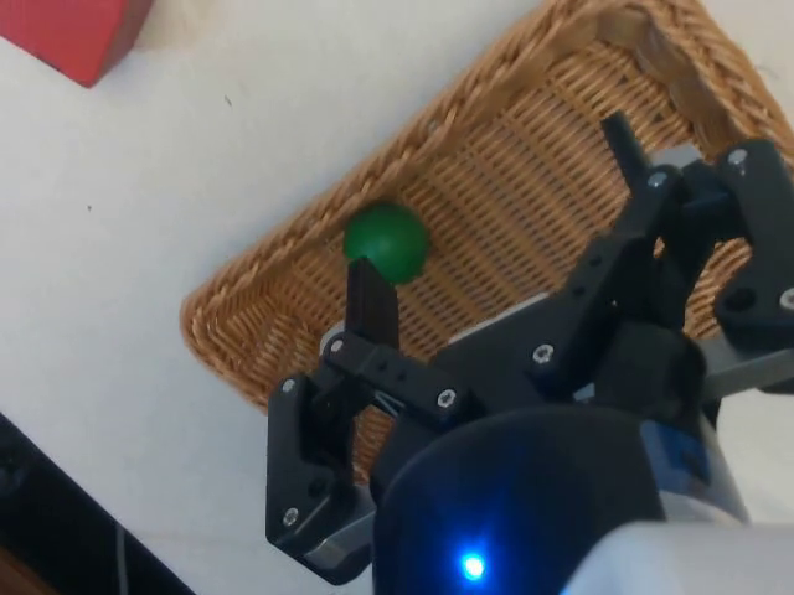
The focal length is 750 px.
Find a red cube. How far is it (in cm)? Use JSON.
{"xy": [81, 37], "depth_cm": 32.0}
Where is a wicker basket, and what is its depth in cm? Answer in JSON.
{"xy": [505, 167], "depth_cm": 37.7}
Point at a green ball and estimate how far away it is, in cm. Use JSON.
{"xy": [387, 234], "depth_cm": 37.2}
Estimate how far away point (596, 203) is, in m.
0.383
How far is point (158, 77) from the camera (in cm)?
38.1
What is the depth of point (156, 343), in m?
0.497
